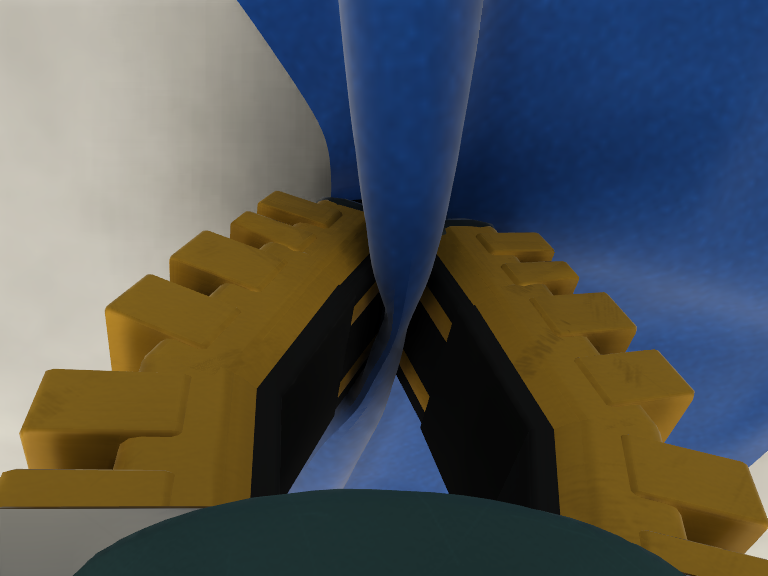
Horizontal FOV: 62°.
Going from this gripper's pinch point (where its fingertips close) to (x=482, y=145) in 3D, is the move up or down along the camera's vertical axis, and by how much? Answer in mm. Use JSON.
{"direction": "up", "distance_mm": 30}

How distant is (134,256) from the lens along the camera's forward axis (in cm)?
14.2

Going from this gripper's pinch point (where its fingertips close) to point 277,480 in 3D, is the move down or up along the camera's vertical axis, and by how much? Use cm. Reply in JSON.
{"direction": "down", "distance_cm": 1.7}

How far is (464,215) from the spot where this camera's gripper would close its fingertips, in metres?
0.023

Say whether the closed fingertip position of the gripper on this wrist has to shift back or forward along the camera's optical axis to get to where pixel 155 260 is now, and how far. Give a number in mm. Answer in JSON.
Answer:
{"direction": "forward", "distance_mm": 25}

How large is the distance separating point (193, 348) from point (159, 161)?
0.064 metres

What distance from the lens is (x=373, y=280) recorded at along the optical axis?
4.12 inches

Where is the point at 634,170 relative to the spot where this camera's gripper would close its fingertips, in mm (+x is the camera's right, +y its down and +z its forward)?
(46, -26, 1)

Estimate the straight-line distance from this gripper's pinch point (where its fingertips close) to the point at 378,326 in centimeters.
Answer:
0.5

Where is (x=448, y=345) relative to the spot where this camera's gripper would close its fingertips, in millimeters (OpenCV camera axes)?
(9, 5, -17)

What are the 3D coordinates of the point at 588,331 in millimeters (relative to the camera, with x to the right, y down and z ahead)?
(30, 6, 94)

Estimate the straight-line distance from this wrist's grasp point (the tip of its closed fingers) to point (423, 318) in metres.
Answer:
0.010

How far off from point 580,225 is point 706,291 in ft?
0.124

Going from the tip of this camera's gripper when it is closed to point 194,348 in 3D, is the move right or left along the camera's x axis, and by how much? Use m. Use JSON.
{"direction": "left", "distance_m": 0.025}

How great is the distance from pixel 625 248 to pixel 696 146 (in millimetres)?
23

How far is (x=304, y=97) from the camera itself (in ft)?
0.387

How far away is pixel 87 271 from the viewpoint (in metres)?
0.145

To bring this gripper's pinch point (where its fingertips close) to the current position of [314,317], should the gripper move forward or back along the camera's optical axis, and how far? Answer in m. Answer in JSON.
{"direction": "back", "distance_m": 0.028}

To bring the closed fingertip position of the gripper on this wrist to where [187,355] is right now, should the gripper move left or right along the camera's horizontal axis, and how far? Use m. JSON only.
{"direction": "left", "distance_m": 0.025}

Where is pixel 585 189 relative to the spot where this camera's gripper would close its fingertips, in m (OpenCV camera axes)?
(0.037, -0.022, 0.001)
